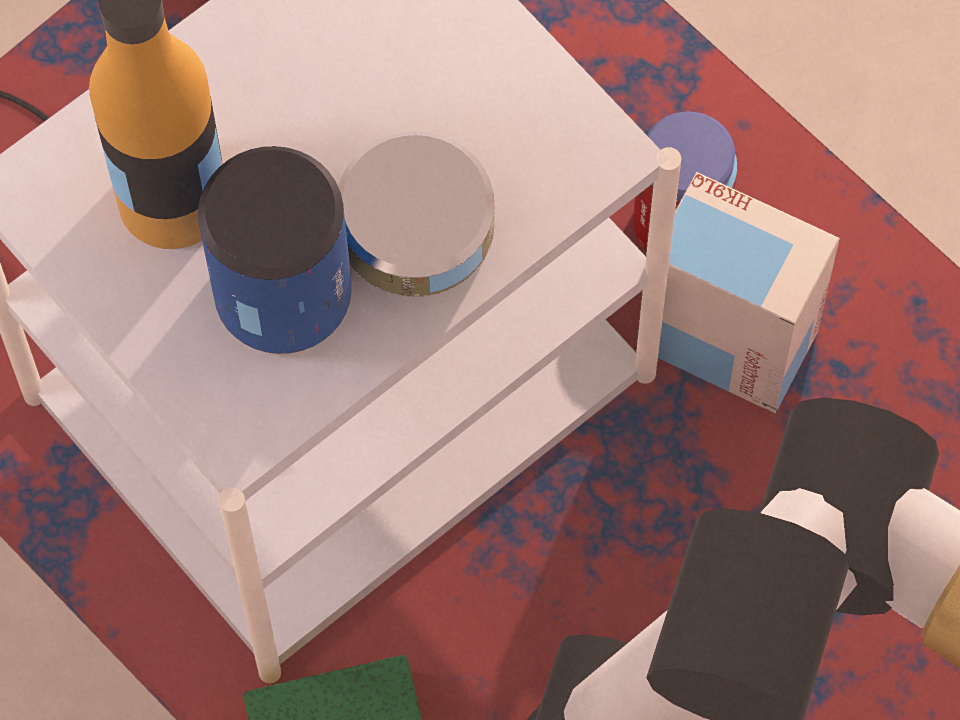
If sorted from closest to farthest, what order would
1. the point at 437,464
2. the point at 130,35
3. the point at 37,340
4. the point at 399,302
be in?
the point at 130,35, the point at 399,302, the point at 37,340, the point at 437,464

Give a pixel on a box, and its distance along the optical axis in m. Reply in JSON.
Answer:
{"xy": [742, 292], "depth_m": 2.008}

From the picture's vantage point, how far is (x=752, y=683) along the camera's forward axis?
1.636m

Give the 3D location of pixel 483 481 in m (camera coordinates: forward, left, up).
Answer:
(2.106, -0.002, -0.075)

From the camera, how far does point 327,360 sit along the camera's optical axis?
1.809m

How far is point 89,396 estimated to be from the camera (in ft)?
6.447

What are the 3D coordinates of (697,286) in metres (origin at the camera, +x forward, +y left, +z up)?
(2.022, -0.130, 0.044)

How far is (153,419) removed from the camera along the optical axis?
1.960 meters

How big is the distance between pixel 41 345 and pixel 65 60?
0.314m

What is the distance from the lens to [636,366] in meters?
2.132

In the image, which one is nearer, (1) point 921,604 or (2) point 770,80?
(1) point 921,604

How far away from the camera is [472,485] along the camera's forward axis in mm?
2105

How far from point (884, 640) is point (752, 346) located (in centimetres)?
20.0

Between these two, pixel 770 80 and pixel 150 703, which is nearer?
pixel 150 703

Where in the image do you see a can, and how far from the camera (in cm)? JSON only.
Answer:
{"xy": [417, 213], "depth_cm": 180.2}

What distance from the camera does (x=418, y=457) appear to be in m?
1.952

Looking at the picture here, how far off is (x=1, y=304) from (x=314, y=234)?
0.339 meters

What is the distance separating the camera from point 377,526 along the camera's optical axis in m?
2.096

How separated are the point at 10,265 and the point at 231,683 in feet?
1.037
